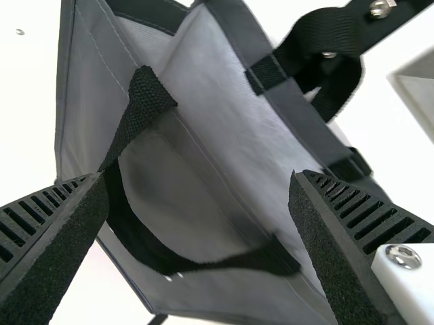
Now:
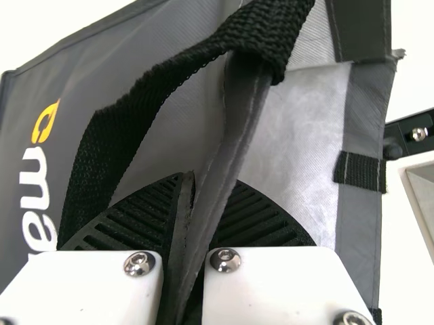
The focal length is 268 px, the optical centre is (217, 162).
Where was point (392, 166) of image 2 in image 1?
[380, 77]
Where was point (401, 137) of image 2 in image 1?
[358, 21]
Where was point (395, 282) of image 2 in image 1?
[418, 210]
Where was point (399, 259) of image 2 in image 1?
[417, 183]
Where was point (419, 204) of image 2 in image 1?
[423, 111]
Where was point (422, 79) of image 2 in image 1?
out of view
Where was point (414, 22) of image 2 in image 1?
out of view
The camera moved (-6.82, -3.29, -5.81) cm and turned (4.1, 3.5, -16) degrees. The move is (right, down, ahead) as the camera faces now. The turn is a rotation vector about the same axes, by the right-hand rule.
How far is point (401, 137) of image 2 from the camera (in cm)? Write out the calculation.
Same point in image 1: (358, 21)
Lens distortion: small
With the camera's turn undone = (358, 21) rotated by (-4.1, -3.5, 16) degrees = (363, 87)
Shift in y = 87 - 137 = -50 px
Pixels from centre = 87 - 162 = -75 px
Depth = (focal length * move down - pixels from centre * move ahead) / shift = (268 * (-3.29) - (-75) * (-5.81)) / (-50) = (-881.72 - 435.75) / (-50) = -1317.47 / (-50) = 26.3 cm
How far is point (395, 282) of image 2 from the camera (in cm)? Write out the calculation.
Same point in image 1: (418, 210)
Lens distortion: small
With the camera's turn undone = (418, 210) rotated by (-4.1, -3.5, 16) degrees = (375, 278)
Shift in x = 375 - 395 = -20 px
Pixels from centre = 375 - 217 = 158 px
Depth = (focal length * move right - pixels from centre * move ahead) / shift = (268 * (-6.82) - 158 * (-5.81)) / (-20) = (-1827.76 - (-917.98)) / (-20) = -909.78 / (-20) = 45.5 cm
